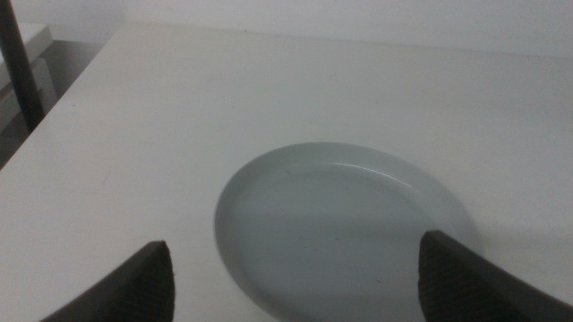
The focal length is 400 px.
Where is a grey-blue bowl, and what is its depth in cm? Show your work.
Location: (345, 223)
Edge pixels: (215, 232), (477, 232)
Apparent span = 477 - 215 = 262 px
Real span: about 18.2 cm
Distance = focal length * real span / apparent span = 400 * 18.2 / 262 = 27.8 cm
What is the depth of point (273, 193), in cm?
32.2
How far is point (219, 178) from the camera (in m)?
0.334
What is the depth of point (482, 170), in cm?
36.8
